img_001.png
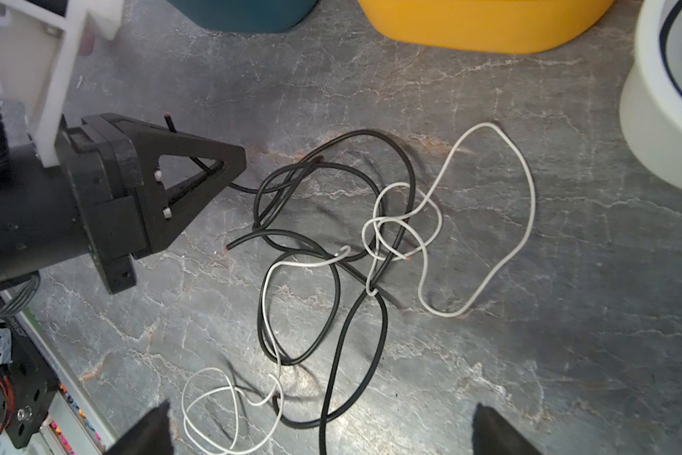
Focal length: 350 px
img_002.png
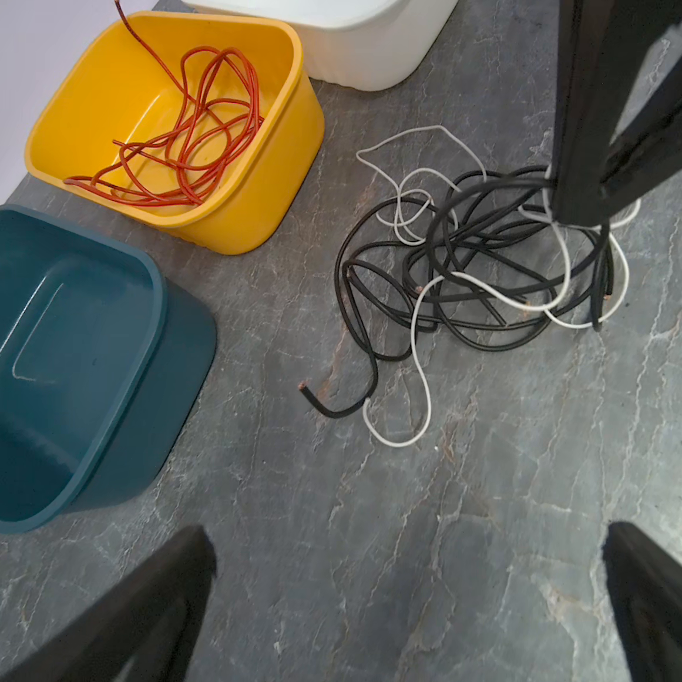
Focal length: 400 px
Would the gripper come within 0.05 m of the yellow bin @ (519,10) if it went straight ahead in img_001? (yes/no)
no
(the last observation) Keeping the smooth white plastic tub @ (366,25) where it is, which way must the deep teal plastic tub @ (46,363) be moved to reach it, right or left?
right
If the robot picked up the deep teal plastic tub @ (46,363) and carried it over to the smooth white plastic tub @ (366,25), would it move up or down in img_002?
up
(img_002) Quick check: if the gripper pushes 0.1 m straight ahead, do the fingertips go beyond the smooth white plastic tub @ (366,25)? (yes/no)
no
